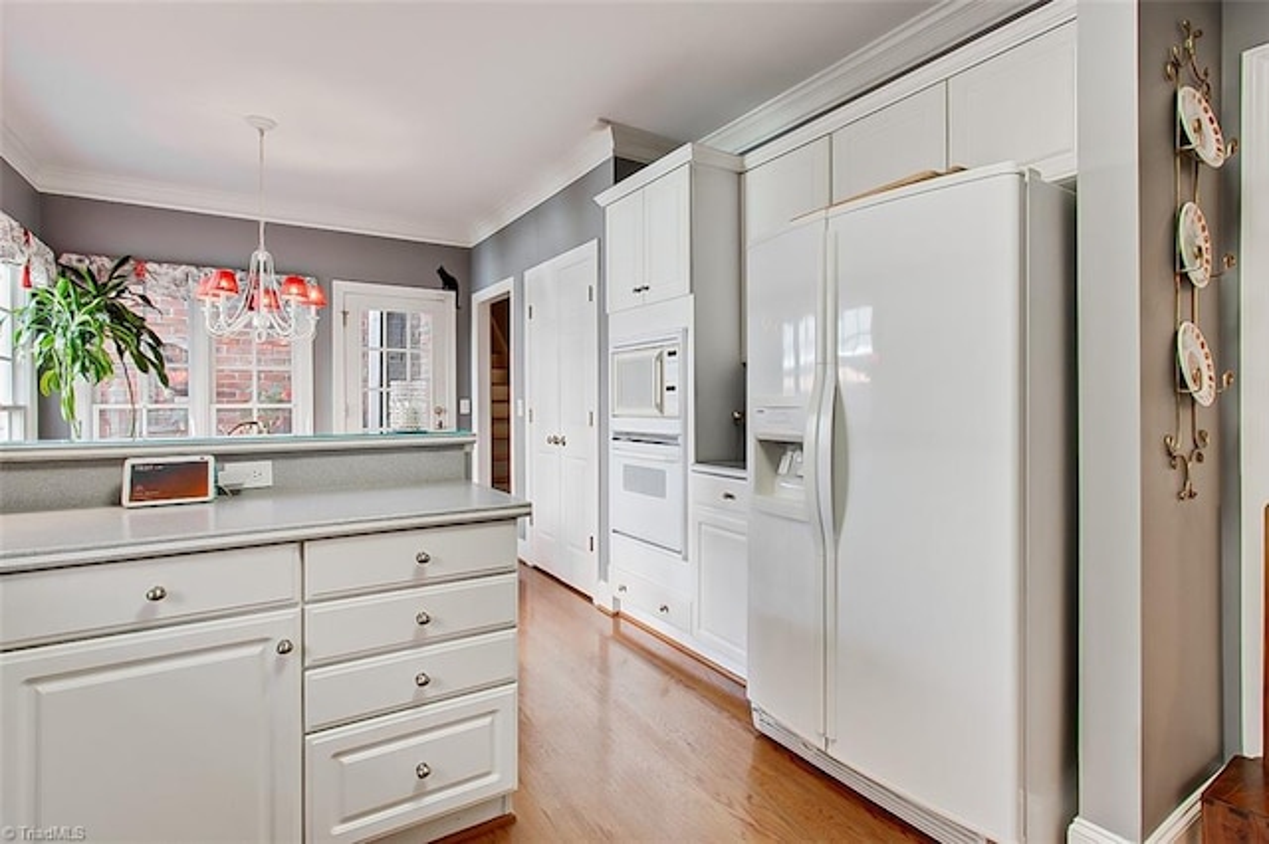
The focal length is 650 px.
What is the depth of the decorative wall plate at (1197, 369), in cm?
160.2
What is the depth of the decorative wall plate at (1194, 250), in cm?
158.8
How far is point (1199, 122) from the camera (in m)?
1.605
